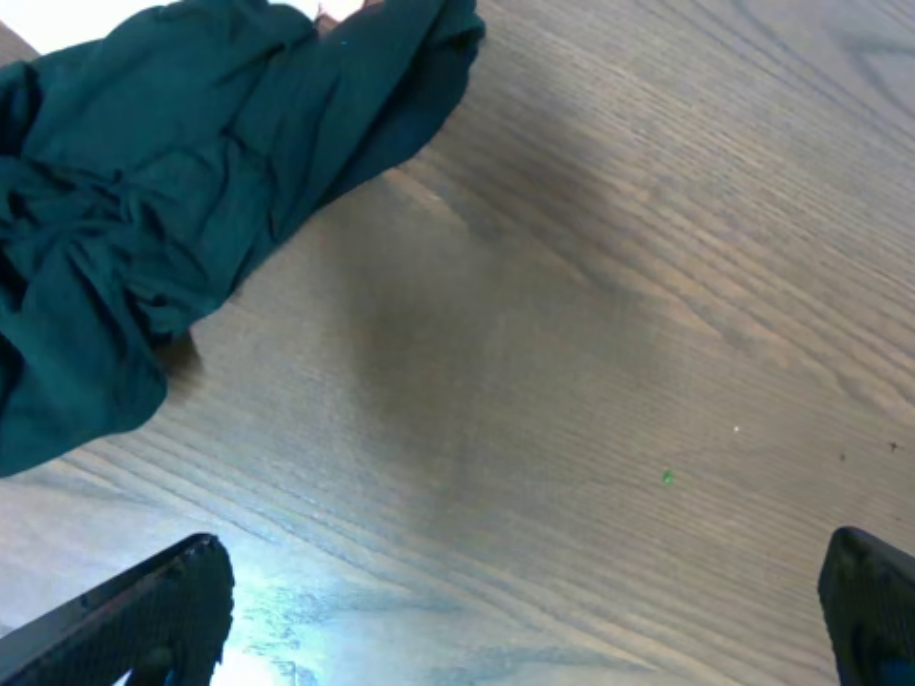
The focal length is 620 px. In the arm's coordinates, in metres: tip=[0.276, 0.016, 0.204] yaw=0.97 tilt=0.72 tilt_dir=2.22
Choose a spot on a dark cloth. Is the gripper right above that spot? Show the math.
Dark cloth: at (128, 210)
Going straight down, the gripper lands at: (391, 508)
Offset right in the image ≈ -0.116 m
Offset up in the image ≈ 0.117 m
Image right, in the arm's axes = (cos(yaw), sin(yaw)) = (cos(0.97), sin(0.97)) = (0.565, 0.825)
Image up, in the arm's axes = (-sin(yaw), cos(yaw)) = (-0.825, 0.565)
Move = offset right × image right + offset up × image up = -0.116 × (0.565, 0.825) + 0.117 × (-0.825, 0.565) = (-0.162, -0.030) m
Goal = tip + move = (0.276, 0.016) + (-0.162, -0.030) = (0.114, -0.014) m
Distance to move = √((-0.162)² + (-0.030)²) = 0.165 m
Lined up (within 0.02 m)? 0.165 ≥ 0.02, so no
